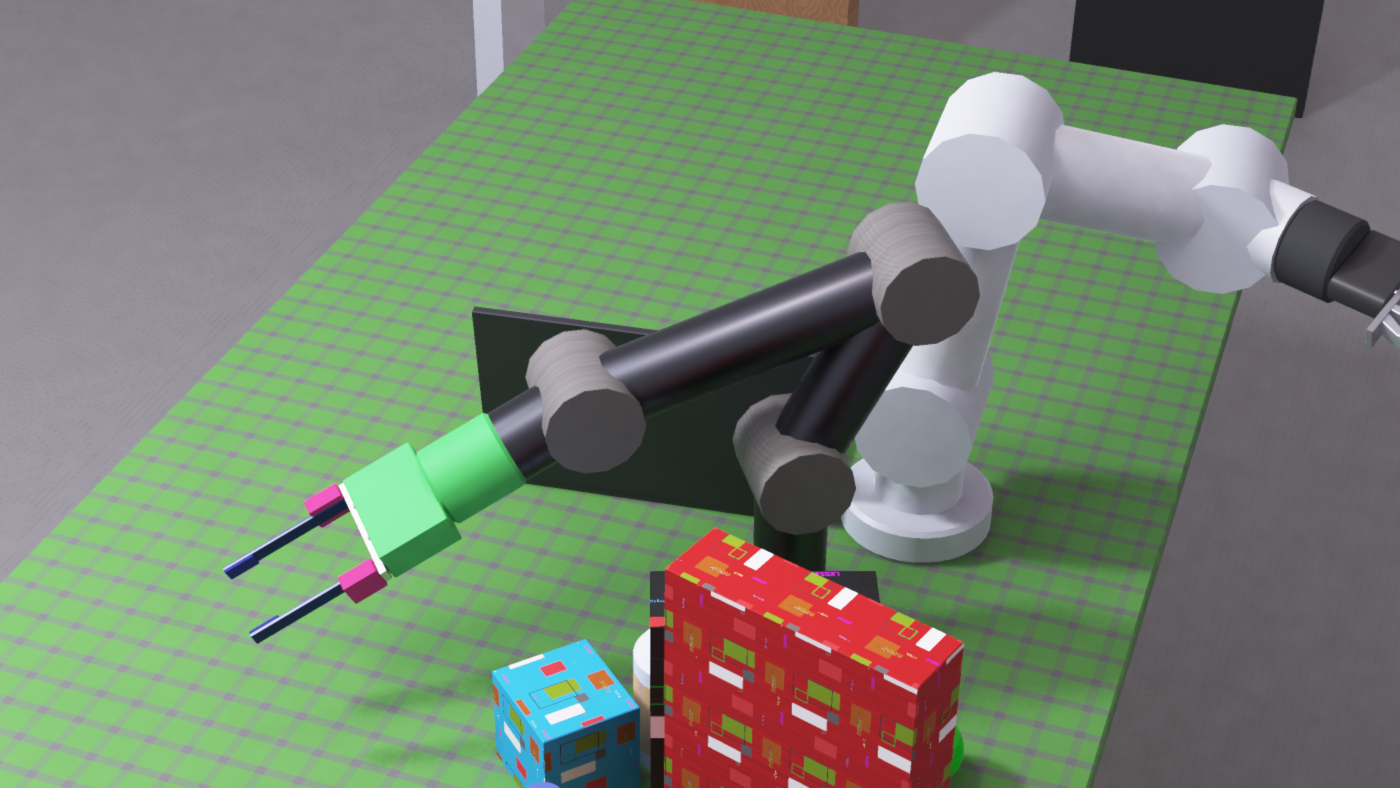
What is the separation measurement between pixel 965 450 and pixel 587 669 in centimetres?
39.4

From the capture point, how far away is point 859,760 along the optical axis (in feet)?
4.646

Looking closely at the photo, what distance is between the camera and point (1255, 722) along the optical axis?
3026 mm

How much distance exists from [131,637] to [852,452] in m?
0.677

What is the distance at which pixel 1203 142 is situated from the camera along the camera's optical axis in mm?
1897

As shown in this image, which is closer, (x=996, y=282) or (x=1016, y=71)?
(x=996, y=282)

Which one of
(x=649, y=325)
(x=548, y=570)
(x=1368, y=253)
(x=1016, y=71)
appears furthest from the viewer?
(x=1016, y=71)

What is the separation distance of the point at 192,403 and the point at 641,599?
526 millimetres

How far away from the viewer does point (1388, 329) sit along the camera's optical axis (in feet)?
5.816

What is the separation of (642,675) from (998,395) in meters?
0.625

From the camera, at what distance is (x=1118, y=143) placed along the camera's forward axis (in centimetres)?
181.4

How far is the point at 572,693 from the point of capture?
1.683m

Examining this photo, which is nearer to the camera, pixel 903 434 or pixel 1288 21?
pixel 903 434

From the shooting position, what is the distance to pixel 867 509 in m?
1.964

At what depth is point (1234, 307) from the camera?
231.9 centimetres

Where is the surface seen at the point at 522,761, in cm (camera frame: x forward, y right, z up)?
(169.7, -13.5, -28.0)

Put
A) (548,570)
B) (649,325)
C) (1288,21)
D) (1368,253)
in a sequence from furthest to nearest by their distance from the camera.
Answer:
(1288,21) > (649,325) > (548,570) > (1368,253)

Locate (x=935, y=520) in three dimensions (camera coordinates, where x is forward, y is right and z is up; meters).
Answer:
(1.952, 0.206, -0.111)

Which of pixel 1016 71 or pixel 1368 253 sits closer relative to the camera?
pixel 1368 253

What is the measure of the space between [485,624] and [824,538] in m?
0.303

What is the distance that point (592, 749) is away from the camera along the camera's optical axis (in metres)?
1.669

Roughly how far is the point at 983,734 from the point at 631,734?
29.5 cm

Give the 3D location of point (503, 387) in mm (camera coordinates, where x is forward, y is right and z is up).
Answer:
(1972, -174, 6)
